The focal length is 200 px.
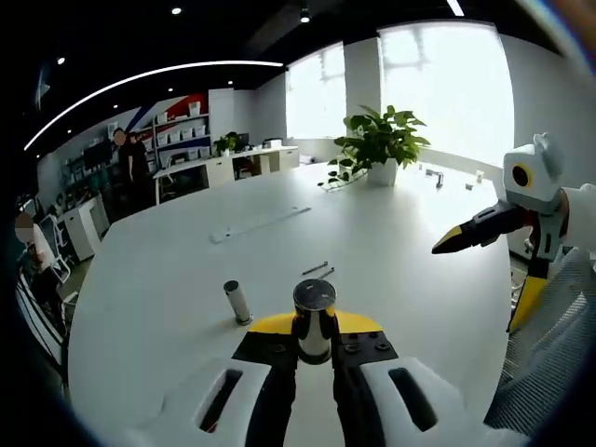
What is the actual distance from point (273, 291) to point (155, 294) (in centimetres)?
22.6

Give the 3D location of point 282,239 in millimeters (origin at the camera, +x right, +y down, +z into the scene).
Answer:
(-61, 27, 434)

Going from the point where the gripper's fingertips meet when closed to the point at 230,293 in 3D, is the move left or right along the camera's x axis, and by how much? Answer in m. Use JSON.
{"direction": "left", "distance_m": 0.097}

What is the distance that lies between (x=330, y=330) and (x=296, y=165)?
3.439m

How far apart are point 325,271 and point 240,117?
5.567 meters

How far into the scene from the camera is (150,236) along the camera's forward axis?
464mm

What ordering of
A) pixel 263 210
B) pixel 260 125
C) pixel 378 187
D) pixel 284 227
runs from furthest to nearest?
pixel 260 125 > pixel 378 187 > pixel 263 210 > pixel 284 227

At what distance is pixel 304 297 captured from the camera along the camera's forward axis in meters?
0.089

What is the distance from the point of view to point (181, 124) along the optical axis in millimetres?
3614

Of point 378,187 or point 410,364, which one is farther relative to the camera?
point 378,187

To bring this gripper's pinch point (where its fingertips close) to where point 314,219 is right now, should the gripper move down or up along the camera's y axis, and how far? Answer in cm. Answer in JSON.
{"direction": "up", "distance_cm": 8.0}

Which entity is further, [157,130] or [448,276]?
[157,130]

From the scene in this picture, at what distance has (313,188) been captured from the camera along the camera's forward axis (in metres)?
0.781

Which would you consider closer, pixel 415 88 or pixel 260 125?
pixel 415 88

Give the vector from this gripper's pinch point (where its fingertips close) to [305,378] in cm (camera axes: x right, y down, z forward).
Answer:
(-0.8, 10.3, 5.1)

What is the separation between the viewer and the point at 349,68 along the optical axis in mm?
2208

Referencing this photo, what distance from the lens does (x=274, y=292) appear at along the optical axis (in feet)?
0.951

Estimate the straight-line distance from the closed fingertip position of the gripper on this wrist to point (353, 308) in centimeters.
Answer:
16.1

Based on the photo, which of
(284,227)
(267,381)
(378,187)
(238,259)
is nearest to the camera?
(267,381)

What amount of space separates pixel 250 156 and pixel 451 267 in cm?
398.1

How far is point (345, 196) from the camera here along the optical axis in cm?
69.4

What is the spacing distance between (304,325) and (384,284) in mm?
242

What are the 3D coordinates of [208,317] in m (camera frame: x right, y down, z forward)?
(-0.149, 0.131, 0.238)

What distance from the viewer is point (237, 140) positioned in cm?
325.2

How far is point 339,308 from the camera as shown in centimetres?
25.8

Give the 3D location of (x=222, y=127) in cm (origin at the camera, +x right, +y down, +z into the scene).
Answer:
(-231.0, -262.5, 431.5)

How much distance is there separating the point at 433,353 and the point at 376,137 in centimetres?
76.4
